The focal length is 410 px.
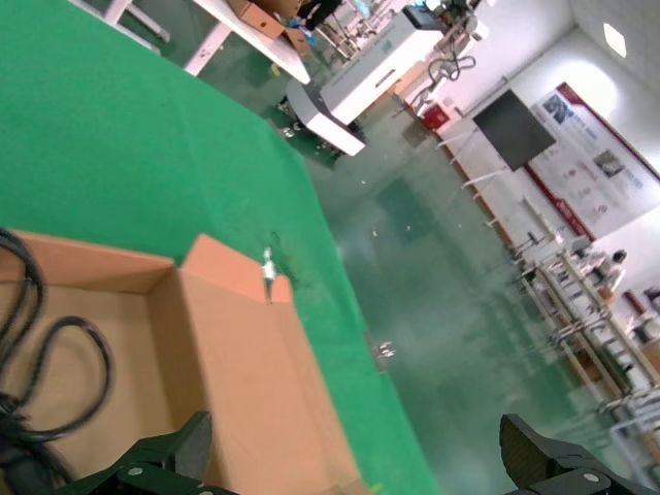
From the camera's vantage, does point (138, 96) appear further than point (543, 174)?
No

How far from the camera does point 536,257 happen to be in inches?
226.64

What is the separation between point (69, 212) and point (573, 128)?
683.3cm

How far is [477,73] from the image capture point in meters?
6.232

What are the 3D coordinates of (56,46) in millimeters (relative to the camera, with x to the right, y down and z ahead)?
(-352, -259, 509)

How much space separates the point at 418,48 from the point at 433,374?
221.7cm

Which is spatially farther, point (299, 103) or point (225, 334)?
point (299, 103)

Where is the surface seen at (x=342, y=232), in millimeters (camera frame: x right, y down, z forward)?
(75, -124, 2839)

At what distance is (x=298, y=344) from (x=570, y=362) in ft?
19.644

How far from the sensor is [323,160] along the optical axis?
3.337 meters

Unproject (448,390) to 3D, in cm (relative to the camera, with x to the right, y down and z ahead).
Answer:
(76.9, 93.0, 267.2)

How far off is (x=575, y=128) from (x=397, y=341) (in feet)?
16.678

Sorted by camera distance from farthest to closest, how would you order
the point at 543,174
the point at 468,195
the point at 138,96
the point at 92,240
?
the point at 468,195 > the point at 543,174 > the point at 138,96 > the point at 92,240

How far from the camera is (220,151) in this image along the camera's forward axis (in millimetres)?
672

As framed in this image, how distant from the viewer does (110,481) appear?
9.2 centimetres

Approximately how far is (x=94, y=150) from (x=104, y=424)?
0.307 metres

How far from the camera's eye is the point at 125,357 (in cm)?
34.8

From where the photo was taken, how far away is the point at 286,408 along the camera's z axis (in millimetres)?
428

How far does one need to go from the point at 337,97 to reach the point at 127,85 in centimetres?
256.0

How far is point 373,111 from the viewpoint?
539.9cm

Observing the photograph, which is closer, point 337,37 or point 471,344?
point 471,344

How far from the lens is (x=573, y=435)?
12.989 feet

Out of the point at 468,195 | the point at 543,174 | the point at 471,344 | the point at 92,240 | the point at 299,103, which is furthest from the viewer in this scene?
the point at 468,195
